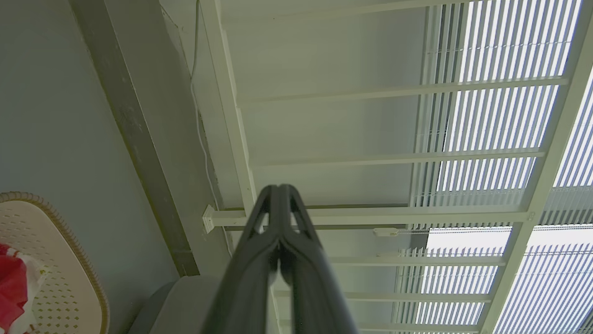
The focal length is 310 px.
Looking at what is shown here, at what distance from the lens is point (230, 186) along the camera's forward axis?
3.752 feet

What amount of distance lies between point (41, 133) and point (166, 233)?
0.45 meters

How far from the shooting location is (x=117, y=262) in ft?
2.11

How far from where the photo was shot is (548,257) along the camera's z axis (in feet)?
3.68

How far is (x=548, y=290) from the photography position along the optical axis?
3.913ft

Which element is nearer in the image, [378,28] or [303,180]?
[378,28]

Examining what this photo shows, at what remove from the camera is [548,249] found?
3.636 ft

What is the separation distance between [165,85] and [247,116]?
0.31 m

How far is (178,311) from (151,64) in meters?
0.58

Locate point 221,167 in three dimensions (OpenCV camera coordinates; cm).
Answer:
(-28.0, 0.0, 110.6)

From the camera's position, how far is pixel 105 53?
0.59 metres

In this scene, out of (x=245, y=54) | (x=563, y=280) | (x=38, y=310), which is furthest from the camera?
(x=563, y=280)

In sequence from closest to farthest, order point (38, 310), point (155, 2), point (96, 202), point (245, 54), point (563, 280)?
point (38, 310)
point (96, 202)
point (155, 2)
point (245, 54)
point (563, 280)

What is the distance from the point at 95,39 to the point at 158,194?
0.39 m

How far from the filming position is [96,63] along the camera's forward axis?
0.60m

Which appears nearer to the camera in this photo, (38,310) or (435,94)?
(38,310)

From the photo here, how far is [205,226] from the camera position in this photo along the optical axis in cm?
97.9

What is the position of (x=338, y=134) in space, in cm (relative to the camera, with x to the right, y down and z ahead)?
(14.0, -10.9, 103.4)

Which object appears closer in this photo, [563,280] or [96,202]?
[96,202]

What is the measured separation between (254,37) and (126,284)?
0.76 meters

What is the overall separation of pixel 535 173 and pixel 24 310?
1147mm

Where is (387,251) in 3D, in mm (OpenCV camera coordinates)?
(330, 305, 1117)

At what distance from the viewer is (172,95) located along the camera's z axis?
2.638 ft
